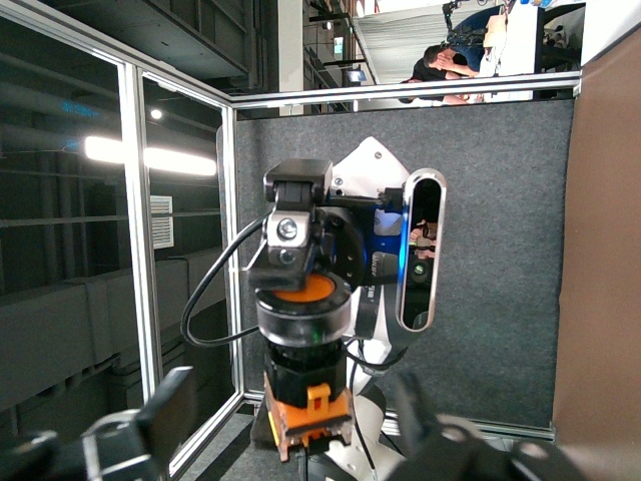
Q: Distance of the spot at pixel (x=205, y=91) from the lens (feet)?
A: 4
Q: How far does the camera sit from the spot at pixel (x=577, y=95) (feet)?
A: 4
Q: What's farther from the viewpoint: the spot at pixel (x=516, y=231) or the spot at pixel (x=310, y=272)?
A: spot at pixel (x=516, y=231)
